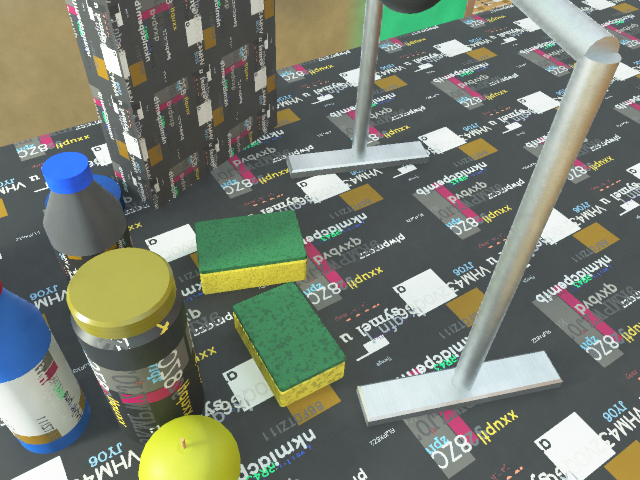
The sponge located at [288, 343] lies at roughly 43 centimeters from the camera.
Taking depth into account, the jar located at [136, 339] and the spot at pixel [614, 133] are 64 centimeters apart.
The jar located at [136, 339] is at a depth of 31 centimeters.
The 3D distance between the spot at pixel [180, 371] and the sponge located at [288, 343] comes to 10 centimeters.
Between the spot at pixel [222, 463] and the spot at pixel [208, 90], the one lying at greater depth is the spot at pixel [208, 90].
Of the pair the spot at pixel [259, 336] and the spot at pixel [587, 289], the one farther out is the spot at pixel [587, 289].
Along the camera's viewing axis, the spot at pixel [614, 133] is 70 centimeters out.
